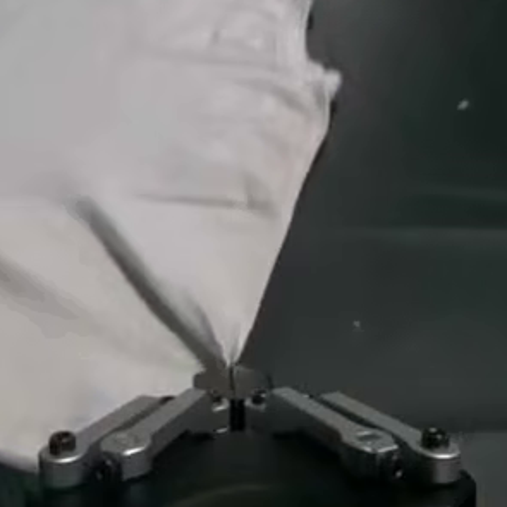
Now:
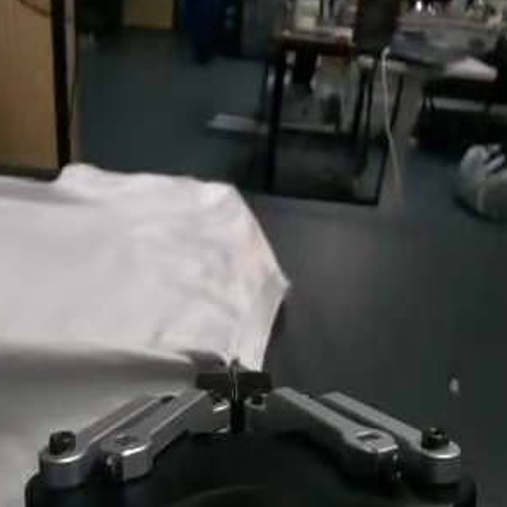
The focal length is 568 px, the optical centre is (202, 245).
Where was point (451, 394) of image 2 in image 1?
[459, 111]
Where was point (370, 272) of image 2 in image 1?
[382, 19]
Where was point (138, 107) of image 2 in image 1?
out of view
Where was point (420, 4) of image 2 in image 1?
out of view
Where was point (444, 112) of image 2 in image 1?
out of view
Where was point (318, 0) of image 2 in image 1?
out of view
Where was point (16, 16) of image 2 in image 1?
out of view
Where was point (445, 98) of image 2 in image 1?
out of view
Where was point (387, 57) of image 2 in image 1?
out of view
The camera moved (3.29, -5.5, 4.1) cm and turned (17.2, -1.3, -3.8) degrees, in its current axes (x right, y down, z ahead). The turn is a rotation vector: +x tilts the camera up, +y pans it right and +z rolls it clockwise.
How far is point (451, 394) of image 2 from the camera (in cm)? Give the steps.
Match in image 1: (459, 111)
Lens distortion: small
Without the rotation = (459, 111) rotated by (-17.2, 1.3, 3.8) degrees = (472, 301)
Shift in y = 301 - 394 = -93 px
Pixels from centre = 301 - 245 = 56 px
Depth = (focal length * move down - pixels from centre * move ahead) / shift = (568 * (-5.5) - 56 * 4.1) / (-93) = (-3124 - 229.6) / (-93) = -3353.6 / (-93) = 36.1 cm
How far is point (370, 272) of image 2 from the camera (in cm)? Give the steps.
Match in image 1: (382, 19)
Lens distortion: small
Without the rotation = (382, 19) rotated by (-17.2, 1.3, 3.8) degrees = (392, 211)
Shift in y = 211 - 272 = -61 px
Pixels from centre = 211 - 245 = -34 px
Depth = (focal length * move down - pixels from centre * move ahead) / shift = (568 * (-5.5) - (-34) * 4.1) / (-61) = (-3124 - (-139.4)) / (-61) = -2984.6 / (-61) = 48.9 cm
